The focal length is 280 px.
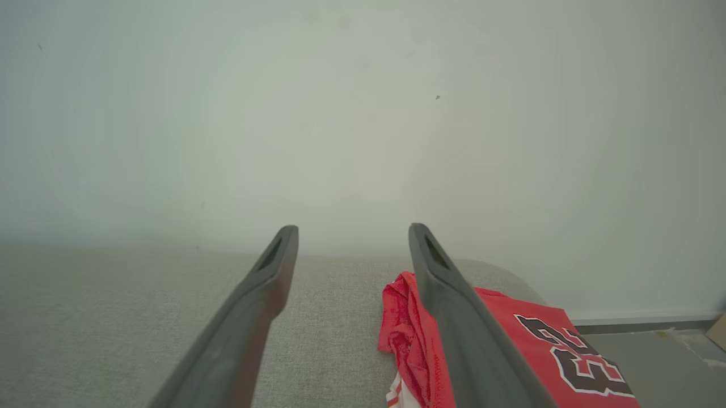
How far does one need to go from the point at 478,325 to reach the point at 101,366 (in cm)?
29.0

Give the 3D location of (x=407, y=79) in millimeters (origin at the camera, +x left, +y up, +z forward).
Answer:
(-65, 210, 400)

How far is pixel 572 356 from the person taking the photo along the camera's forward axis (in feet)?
0.755

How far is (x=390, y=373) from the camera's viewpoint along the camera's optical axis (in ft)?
0.753

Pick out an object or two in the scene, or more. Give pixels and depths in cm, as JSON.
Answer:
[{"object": "garment", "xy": [567, 340], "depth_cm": 26.3}]

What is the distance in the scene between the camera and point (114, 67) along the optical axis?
373 millimetres

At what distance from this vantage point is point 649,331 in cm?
68.3

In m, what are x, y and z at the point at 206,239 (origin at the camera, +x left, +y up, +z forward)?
(0.286, -0.031, 0.505)

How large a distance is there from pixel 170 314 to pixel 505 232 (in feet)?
1.751

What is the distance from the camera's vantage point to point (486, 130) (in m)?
0.438

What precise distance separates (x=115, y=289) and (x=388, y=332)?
0.292 metres

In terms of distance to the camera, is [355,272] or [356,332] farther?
[355,272]

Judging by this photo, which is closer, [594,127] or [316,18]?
[316,18]

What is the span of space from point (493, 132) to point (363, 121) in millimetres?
209

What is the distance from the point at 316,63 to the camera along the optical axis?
38.6 centimetres

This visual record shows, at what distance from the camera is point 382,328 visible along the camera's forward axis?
0.820ft

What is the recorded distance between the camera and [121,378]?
0.668 ft

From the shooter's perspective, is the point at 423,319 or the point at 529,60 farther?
the point at 529,60
